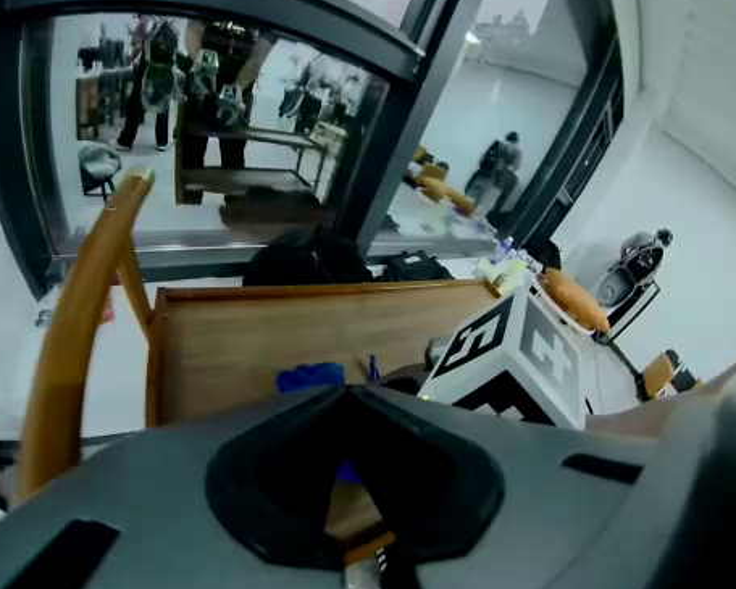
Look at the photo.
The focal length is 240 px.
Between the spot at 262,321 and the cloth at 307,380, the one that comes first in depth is the cloth at 307,380.
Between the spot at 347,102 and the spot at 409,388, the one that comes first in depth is the spot at 409,388.
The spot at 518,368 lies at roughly 92 mm from the camera.
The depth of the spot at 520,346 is 99 mm.
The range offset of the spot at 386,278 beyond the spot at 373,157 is 289 mm.
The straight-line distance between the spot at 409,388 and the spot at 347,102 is 697 mm.
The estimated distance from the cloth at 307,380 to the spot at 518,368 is 175 mm.
